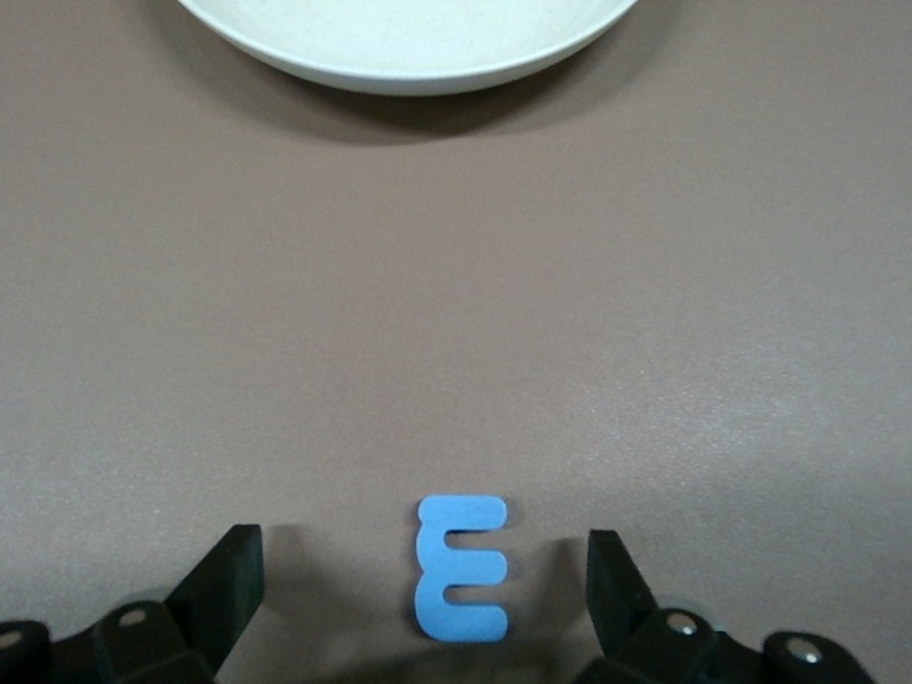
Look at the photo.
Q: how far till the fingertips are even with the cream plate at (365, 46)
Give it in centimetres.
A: Approximately 5.2 cm
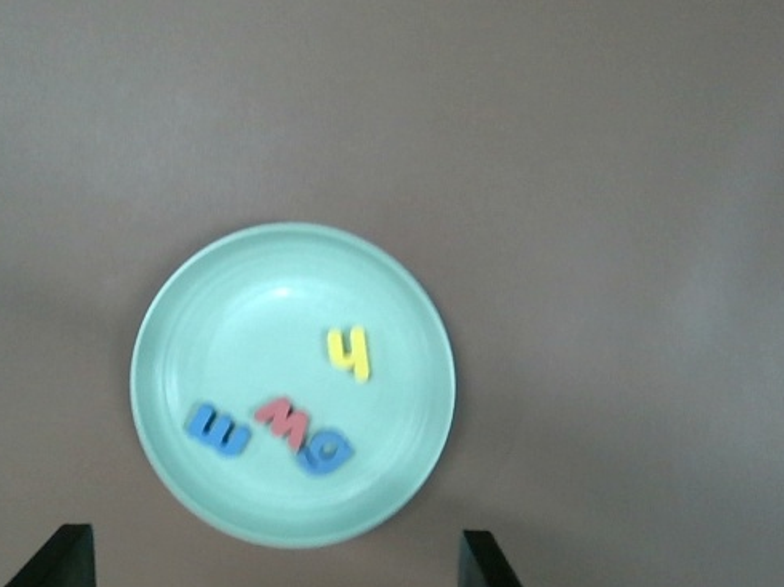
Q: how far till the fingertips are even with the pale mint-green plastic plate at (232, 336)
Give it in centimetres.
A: Approximately 24.1 cm
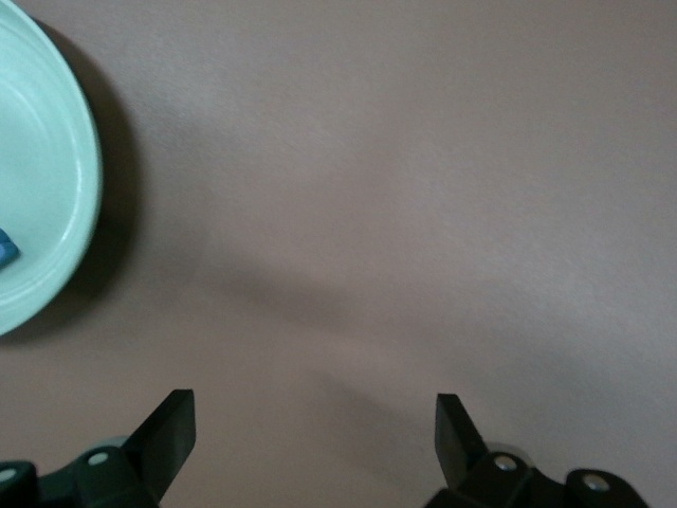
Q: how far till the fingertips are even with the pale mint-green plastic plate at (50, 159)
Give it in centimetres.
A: Approximately 7.5 cm
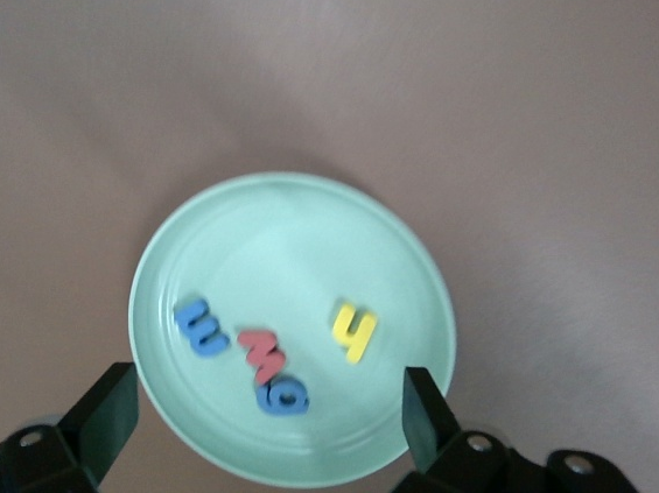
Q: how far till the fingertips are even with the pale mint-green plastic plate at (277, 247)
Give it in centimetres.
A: Approximately 12.5 cm
